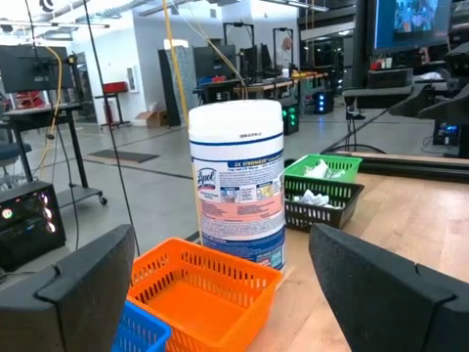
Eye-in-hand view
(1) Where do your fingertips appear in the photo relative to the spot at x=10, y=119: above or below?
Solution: below
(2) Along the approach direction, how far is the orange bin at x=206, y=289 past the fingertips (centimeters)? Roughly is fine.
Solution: 21 cm
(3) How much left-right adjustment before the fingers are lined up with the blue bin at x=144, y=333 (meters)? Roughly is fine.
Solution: 0.05 m to the left
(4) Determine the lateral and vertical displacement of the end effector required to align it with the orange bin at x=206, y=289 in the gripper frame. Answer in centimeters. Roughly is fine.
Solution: 1 cm to the right; 20 cm down
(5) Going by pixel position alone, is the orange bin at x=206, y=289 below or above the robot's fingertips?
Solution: below
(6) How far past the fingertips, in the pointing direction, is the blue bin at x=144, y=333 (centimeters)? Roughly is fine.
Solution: 11 cm
